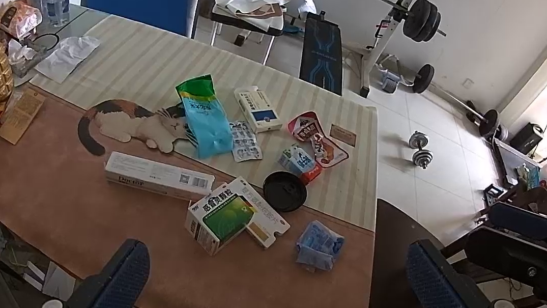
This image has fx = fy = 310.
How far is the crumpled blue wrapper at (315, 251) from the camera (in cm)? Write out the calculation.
Actual span ≈ 8.9 cm
Edge pixels: (307, 269), (328, 227)
Span in the image = √((328 - 307)² + (269 - 227)²) = 47 px
Distance = focal length × actual span / span in the image = 310 × 8.9 / 47 = 58.7 cm
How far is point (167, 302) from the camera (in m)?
0.44
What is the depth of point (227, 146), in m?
0.65
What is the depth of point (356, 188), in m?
0.70
